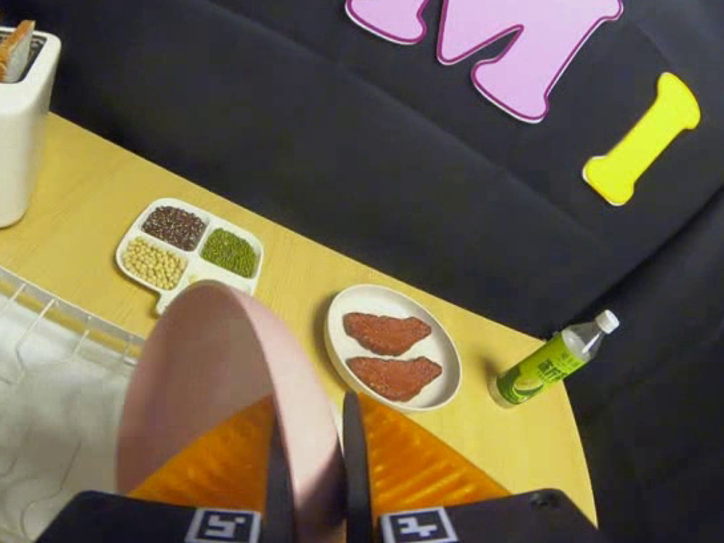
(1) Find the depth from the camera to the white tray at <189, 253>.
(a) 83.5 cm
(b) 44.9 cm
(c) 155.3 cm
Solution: (b) 44.9 cm
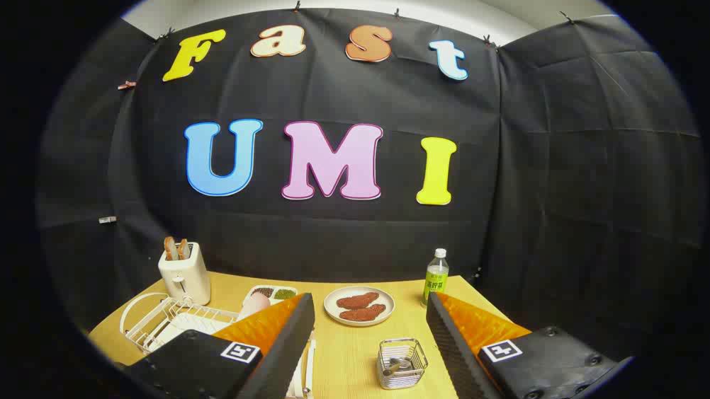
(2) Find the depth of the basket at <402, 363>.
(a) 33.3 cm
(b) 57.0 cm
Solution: (a) 33.3 cm
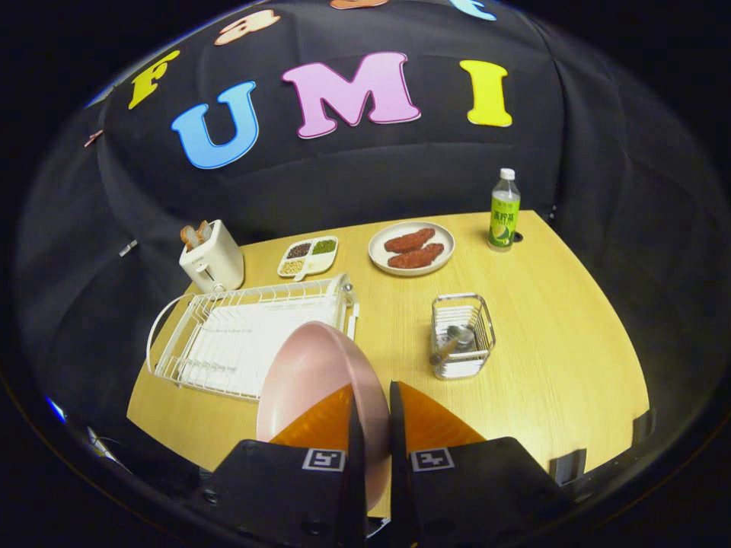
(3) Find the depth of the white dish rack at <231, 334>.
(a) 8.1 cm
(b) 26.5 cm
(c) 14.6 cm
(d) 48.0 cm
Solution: (d) 48.0 cm
